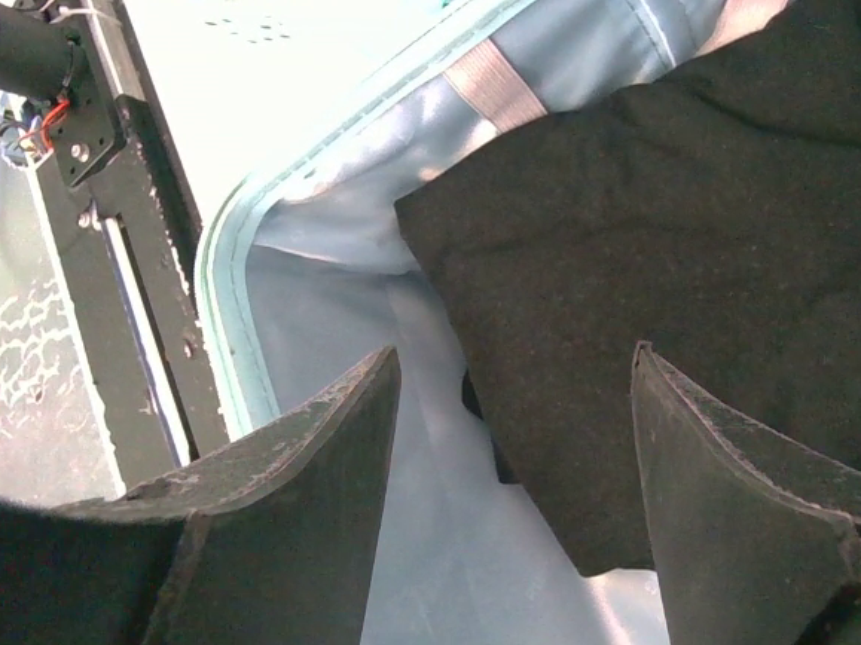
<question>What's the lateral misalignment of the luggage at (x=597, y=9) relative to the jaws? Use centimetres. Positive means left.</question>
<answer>-3.2</answer>
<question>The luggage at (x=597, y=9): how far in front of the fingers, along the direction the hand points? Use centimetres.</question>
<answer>16.3</answer>
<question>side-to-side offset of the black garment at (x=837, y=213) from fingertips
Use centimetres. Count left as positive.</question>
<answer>-12.1</answer>
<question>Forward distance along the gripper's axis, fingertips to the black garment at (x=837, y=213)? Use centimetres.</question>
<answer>9.3</answer>
